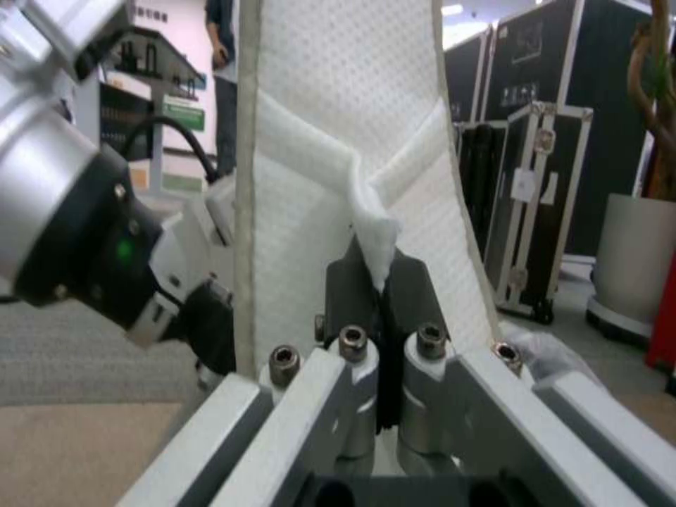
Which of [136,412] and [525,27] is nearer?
[136,412]

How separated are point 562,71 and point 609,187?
70.0cm

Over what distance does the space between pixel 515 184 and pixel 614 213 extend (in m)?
0.447

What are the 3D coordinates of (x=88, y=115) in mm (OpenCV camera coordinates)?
(-1149, -470, 1528)

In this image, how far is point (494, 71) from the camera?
245.3 cm

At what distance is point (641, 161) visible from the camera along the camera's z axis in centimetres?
215.0

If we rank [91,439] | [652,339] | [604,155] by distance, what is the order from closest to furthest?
[91,439]
[652,339]
[604,155]

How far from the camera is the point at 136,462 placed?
63.0cm

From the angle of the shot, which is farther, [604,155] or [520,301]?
[604,155]

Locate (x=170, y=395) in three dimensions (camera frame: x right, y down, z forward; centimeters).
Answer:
(-40.8, 25.7, 81.0)

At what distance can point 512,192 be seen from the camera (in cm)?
152.6

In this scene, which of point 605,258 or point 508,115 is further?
point 508,115

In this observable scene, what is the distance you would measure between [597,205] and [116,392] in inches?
102.91

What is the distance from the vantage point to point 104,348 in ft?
3.053

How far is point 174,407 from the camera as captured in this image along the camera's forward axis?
77.1cm

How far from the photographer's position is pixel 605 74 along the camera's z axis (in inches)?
77.33

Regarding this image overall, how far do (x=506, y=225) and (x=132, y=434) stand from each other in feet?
5.076

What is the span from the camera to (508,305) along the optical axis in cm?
155.8

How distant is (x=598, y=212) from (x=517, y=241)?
1.096 meters

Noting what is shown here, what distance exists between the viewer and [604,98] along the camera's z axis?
1997mm

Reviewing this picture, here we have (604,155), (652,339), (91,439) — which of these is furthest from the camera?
(604,155)

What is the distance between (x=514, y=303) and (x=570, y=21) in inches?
50.00

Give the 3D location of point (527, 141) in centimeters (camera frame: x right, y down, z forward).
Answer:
(81.4, -36.4, 146.0)
